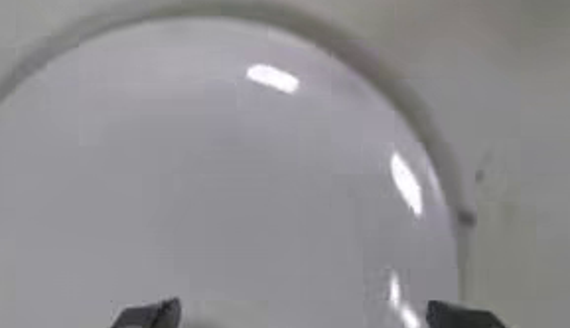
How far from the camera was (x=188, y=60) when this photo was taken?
15.03 inches

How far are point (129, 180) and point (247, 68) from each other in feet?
0.32

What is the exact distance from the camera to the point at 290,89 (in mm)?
393

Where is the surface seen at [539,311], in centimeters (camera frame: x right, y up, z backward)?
(17.4, -10.0, -44.3)

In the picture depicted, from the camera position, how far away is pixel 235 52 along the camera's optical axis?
383 millimetres

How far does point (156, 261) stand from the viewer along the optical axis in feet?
1.30

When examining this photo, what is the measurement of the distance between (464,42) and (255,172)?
166mm

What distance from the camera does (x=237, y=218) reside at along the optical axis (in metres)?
0.40

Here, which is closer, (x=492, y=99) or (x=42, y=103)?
(x=42, y=103)

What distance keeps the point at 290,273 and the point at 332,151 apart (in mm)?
81

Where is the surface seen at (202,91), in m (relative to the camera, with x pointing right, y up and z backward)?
(-0.050, 0.043, -0.389)

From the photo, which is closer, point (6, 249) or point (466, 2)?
point (6, 249)

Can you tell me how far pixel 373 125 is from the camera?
39.8 centimetres

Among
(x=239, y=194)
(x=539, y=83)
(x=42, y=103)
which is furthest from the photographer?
(x=539, y=83)

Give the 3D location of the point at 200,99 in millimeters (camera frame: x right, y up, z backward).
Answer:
(-52, 39, -390)

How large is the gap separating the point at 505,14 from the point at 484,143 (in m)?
0.09

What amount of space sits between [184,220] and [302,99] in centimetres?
10.4

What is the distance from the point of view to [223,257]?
0.40m

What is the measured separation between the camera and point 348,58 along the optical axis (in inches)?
16.58

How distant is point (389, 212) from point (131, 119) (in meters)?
0.17

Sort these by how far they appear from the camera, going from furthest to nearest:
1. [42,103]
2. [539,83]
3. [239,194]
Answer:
[539,83] → [239,194] → [42,103]

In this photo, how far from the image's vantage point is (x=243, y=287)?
1.329ft

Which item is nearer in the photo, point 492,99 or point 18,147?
point 18,147
